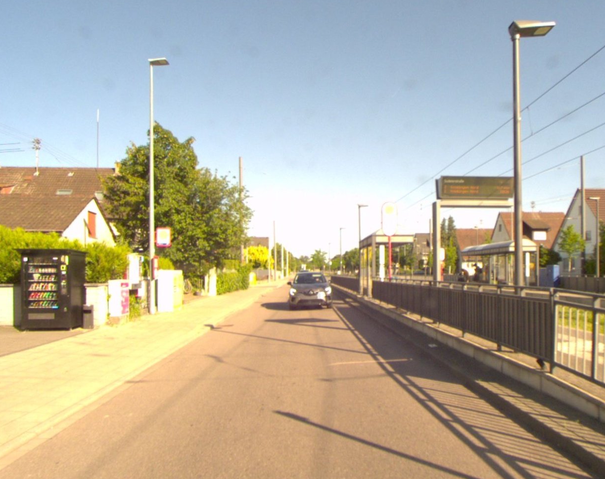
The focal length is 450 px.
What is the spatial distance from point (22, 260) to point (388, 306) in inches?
401

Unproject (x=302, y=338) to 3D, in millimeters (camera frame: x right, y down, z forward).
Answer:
(41, 2546, 11400)

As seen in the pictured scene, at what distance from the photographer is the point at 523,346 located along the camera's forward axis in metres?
5.44

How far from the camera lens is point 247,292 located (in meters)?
32.2

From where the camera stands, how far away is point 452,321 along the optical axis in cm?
807

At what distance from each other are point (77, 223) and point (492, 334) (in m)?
20.3

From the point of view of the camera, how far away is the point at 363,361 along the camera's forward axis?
8178 millimetres

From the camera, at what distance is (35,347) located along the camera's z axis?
31.3 feet

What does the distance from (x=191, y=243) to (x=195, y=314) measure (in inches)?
384

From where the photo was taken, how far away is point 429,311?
968cm

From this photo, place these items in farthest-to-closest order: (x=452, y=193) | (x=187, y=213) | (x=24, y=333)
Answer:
(x=187, y=213) → (x=24, y=333) → (x=452, y=193)

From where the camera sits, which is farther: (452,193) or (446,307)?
(452,193)

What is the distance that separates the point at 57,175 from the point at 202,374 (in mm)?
38517

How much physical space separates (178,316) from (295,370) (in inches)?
361

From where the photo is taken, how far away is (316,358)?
880 cm

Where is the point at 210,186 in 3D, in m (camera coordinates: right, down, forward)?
(-4.85, -2.75, 24.79)

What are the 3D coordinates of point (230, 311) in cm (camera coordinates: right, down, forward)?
(-293, 301, 1858)

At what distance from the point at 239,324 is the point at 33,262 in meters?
6.28

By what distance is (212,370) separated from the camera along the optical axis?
8000 millimetres

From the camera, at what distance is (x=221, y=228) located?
24.1 m

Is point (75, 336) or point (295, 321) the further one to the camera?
point (295, 321)

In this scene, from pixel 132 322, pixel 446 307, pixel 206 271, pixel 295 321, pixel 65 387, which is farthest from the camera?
pixel 206 271
